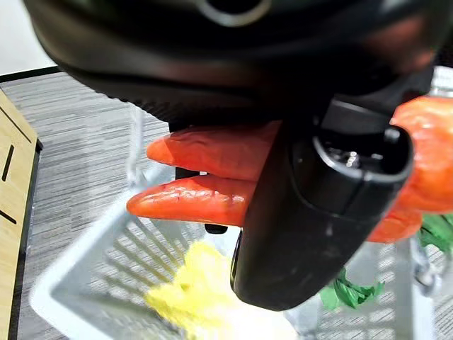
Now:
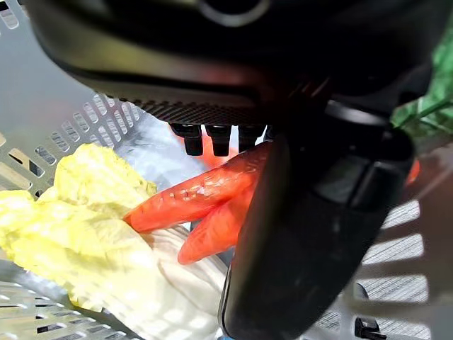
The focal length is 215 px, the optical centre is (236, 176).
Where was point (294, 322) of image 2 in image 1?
on the gripper
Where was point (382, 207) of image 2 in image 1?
on the gripper
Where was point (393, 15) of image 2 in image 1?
on the gripper
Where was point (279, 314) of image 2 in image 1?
on the gripper
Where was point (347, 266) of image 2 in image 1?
on the gripper
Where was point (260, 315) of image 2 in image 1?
on the gripper
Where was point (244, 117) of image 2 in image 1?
on the gripper
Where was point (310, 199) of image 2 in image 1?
on the gripper
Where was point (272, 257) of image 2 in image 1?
on the gripper
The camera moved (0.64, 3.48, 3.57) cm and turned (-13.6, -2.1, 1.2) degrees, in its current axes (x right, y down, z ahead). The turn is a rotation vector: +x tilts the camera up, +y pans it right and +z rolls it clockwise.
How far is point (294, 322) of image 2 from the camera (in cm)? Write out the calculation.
In image 1: it moves with the camera, so can't triangulate
Estimated depth ≈ 7.9 cm
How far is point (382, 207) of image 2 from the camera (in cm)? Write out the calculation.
In image 1: it moves with the camera, so can't triangulate
Estimated depth ≈ 5.3 cm
